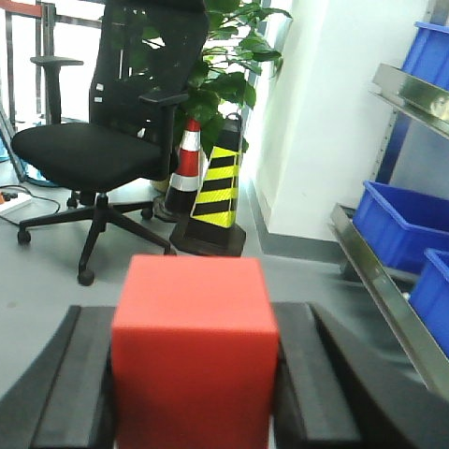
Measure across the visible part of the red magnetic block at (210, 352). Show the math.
True size ≈ 2.9 cm
Edges: (112, 352), (276, 352)
Size in the image = 276 - 112 = 164 px
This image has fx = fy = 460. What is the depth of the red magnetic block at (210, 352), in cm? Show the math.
Distance = focal length * true size / size in the image = 460 * 2.9 / 164 = 8.1 cm
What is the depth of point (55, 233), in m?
2.091
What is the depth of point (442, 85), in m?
1.378
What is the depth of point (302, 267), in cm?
213.5
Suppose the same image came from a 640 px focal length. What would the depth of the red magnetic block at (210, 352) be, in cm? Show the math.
Distance = focal length * true size / size in the image = 640 * 2.9 / 164 = 11.3 cm
